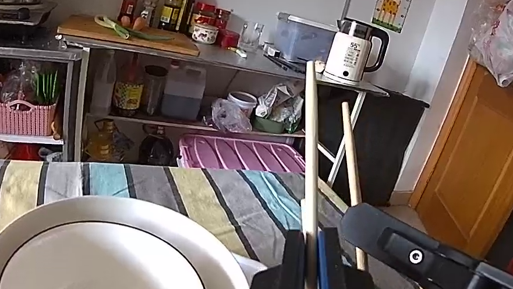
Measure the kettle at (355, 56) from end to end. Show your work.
Real span ≈ 23.3 cm
Edges: (348, 82), (366, 23)
Span in pixels = √((366 − 348)² + (82 − 23)²) = 62 px
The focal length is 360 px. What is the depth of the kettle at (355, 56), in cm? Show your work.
Depth = focal length × real span / span in pixels = 360 × 23.3 / 62 = 135.3 cm
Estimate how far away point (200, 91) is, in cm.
136.0
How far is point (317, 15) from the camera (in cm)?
160.7
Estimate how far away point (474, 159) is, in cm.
168.2
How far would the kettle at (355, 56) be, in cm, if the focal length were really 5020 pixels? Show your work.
Depth = focal length × real span / span in pixels = 5020 × 23.3 / 62 = 1886.5 cm
